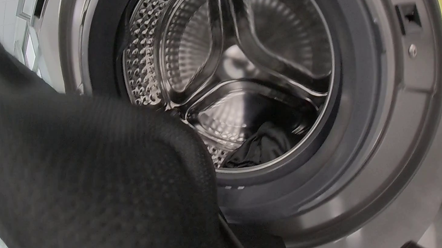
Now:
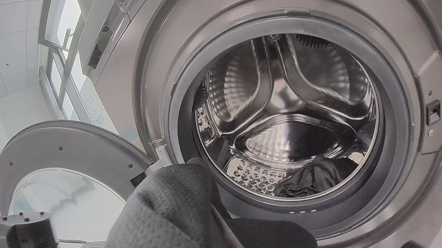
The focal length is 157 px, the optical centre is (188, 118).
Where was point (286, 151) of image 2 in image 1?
[241, 128]
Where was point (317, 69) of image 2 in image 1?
[275, 34]
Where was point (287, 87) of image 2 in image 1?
[242, 54]
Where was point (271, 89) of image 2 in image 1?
[222, 52]
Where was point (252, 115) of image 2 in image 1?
[203, 84]
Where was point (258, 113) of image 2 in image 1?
[209, 80]
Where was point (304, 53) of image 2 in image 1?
[260, 15]
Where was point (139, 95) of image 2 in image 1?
[64, 34]
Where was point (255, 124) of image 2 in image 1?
[206, 94]
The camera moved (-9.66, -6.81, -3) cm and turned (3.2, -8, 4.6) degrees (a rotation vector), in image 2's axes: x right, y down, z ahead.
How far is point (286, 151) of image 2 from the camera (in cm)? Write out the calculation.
Match in image 1: (241, 128)
Lens distortion: too large to triangulate
Depth by eye ~ 43.3 cm
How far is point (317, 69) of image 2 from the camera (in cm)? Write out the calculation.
Match in image 1: (275, 34)
Lens distortion: too large to triangulate
Depth by eye ~ 31.4 cm
